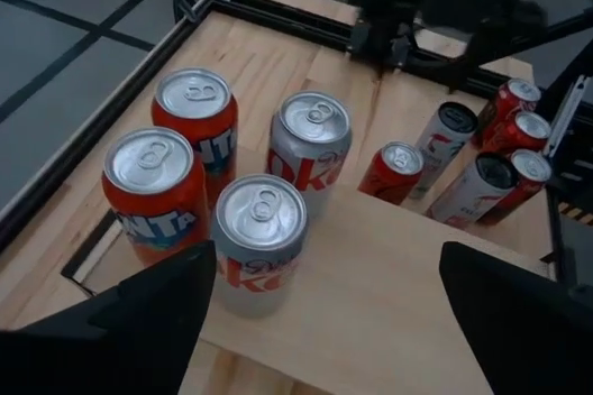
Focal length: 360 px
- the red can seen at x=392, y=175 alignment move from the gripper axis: 10.5 cm right and 7.5 cm down.
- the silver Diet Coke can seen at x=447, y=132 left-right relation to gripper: Right.
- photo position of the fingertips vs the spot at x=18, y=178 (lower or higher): Lower.
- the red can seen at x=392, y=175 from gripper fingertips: 36.3 cm.
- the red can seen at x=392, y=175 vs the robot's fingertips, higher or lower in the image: Higher.
